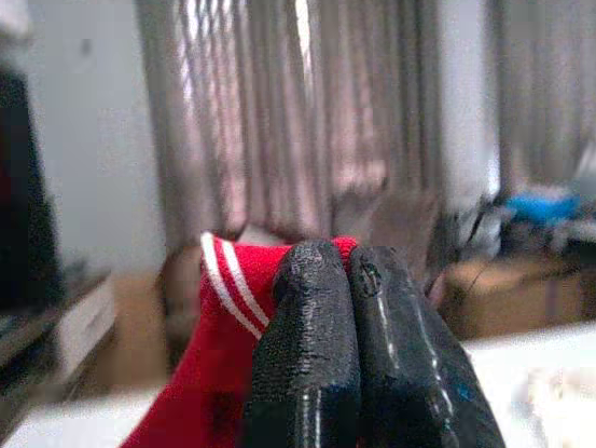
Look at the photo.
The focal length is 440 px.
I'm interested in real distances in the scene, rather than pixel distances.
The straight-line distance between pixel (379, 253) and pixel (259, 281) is 0.03 meters.
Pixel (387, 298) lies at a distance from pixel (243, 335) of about 0.04 meters.
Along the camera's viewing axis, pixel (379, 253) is 0.09 meters out.
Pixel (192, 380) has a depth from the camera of 0.10 meters.
